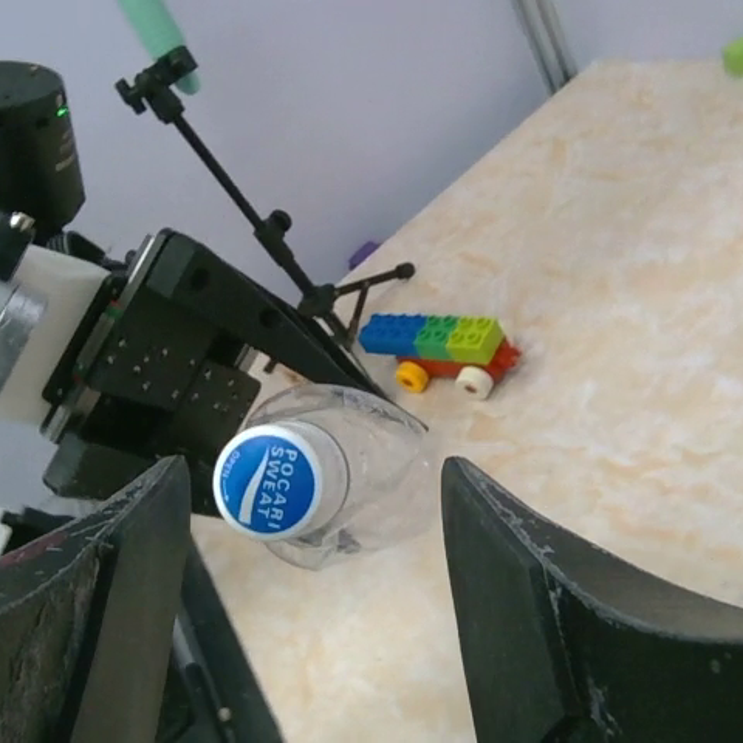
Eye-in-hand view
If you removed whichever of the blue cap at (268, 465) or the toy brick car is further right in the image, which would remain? the blue cap
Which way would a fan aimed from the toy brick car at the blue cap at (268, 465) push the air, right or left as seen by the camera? left
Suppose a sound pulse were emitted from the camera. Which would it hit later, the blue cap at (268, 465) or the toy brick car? the toy brick car
